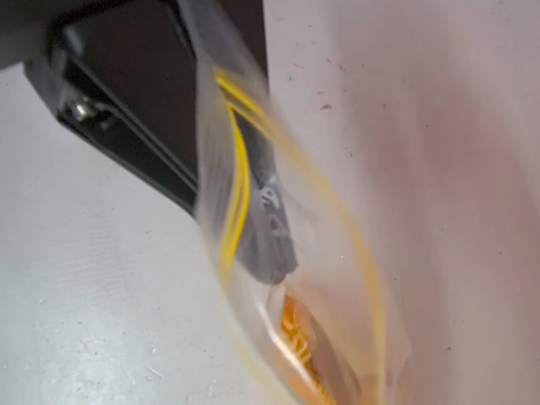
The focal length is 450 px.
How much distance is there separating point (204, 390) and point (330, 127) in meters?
0.175

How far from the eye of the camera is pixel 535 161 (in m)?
0.293

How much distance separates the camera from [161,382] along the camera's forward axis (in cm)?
27.0

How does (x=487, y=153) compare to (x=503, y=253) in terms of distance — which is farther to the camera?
(x=487, y=153)

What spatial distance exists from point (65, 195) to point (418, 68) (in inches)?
9.99

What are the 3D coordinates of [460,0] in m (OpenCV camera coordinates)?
(0.160, -0.160, 0.360)

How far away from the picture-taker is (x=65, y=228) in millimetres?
316

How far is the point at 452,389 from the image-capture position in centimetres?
24.3

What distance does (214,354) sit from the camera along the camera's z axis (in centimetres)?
27.2

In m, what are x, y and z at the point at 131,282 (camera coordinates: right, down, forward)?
(-0.076, 0.044, 0.296)

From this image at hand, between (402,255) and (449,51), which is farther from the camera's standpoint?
(449,51)

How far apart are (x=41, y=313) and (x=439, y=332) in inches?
8.96

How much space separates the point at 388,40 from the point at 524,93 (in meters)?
0.113

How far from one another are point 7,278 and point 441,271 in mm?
255

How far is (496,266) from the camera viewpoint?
26.7 centimetres

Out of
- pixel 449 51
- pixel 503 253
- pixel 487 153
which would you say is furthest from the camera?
pixel 449 51

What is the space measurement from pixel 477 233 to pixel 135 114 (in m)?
0.233

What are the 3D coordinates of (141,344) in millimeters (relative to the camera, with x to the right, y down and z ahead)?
(-67, 75, 280)

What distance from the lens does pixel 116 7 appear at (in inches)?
4.58

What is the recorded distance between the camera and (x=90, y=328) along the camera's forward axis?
0.945 feet

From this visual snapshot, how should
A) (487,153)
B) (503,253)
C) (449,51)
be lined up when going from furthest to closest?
(449,51), (487,153), (503,253)

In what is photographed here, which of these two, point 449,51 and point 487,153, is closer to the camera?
point 487,153

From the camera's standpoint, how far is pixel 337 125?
0.323m
